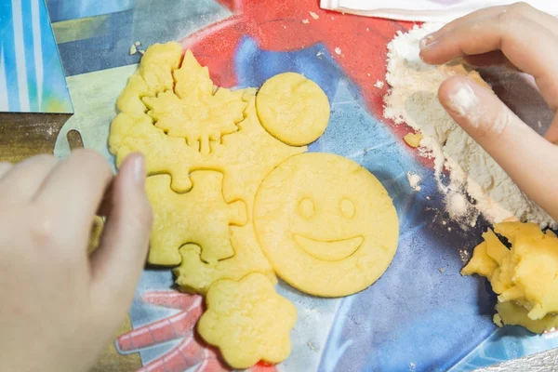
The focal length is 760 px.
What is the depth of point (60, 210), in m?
0.261
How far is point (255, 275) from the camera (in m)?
0.343
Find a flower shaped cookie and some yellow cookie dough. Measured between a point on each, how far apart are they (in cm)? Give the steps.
Flower shaped cookie: at (247, 321), depth ≈ 33.8 cm
Yellow cookie dough: at (187, 158), depth ≈ 35.3 cm
Offset in the image plane ≈ 7.8 cm
Depth offset = 35.3 - 33.8 = 1.5 cm
Total distance = sqrt(offset in the image plane^2 + depth offset^2) = sqrt(7.8^2 + 1.5^2) = 7.9 cm
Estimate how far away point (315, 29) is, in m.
0.399
